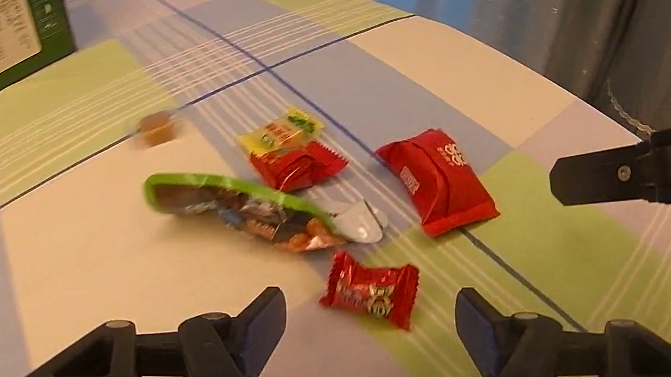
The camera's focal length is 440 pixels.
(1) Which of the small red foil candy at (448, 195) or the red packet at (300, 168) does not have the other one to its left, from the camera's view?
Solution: the red packet
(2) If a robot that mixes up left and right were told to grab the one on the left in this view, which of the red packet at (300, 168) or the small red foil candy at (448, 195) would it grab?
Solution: the small red foil candy
